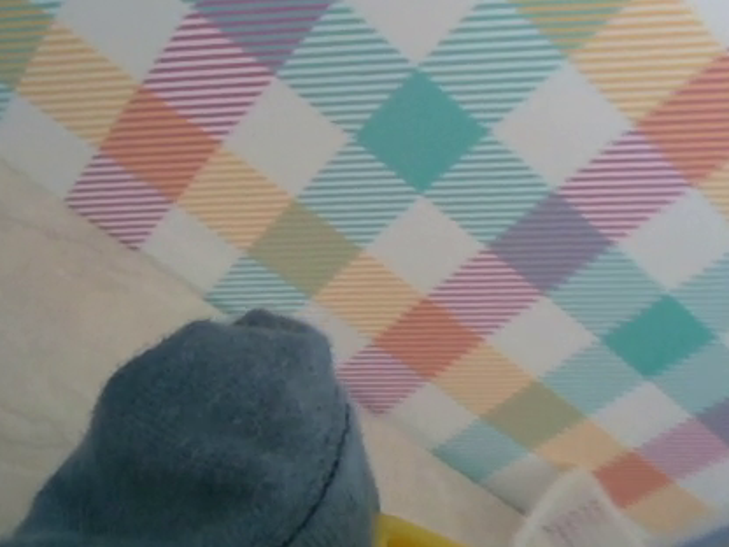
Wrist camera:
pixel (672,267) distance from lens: 27 inches
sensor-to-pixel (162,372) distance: 3 inches
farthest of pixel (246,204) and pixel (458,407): pixel (458,407)
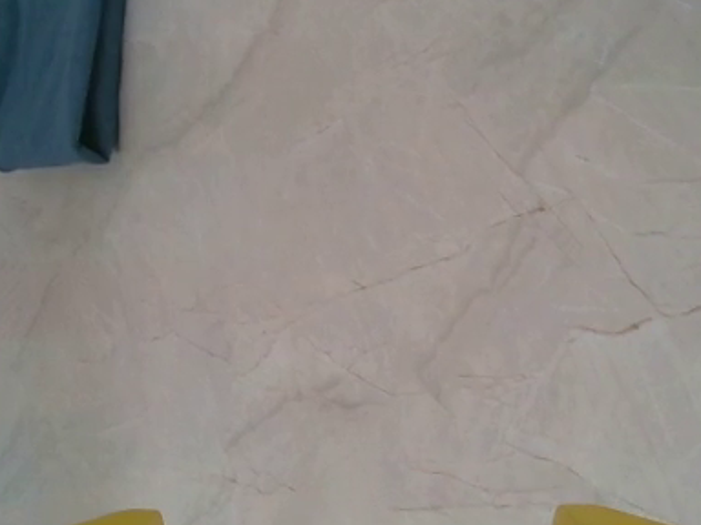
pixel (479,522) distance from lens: 11 inches
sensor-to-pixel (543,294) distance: 10 inches
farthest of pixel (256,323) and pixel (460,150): pixel (256,323)
